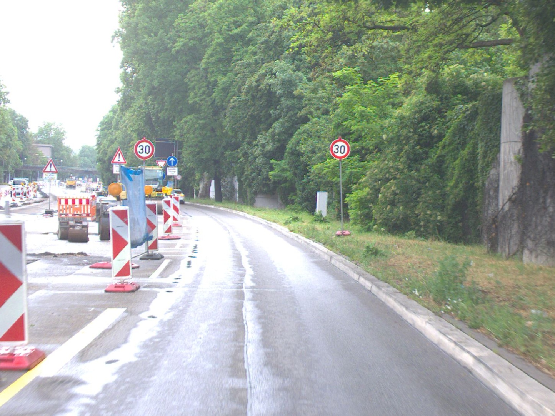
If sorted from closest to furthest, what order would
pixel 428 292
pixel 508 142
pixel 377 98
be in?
pixel 428 292 → pixel 508 142 → pixel 377 98

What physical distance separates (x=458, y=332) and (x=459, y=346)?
83cm

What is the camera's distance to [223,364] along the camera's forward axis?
1168 cm

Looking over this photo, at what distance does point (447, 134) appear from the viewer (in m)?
41.4

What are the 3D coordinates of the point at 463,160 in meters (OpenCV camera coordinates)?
(5.76, -1.44, 40.74)

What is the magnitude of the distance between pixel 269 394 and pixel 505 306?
5.75m

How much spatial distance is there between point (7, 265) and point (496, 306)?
19.5 ft

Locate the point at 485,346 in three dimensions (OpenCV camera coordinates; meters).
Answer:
(1.91, 1.27, 12.12)

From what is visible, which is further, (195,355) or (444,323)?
(444,323)

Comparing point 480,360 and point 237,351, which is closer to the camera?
point 480,360

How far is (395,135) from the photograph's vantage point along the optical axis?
4391 cm

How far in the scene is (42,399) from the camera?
9642 millimetres

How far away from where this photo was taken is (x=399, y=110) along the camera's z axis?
45118mm

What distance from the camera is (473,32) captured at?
127 feet

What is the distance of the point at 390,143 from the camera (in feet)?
145

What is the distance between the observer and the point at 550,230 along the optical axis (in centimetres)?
2603

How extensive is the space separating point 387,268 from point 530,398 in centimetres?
1474

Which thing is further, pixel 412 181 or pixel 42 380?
pixel 412 181

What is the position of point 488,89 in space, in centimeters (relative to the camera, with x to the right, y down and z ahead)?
(682, -383, 4257)

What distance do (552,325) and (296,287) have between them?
8.54 meters

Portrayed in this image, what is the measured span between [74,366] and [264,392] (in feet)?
7.11

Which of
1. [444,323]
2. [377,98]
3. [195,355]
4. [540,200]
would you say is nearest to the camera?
[195,355]

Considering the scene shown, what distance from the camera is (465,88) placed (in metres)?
43.0
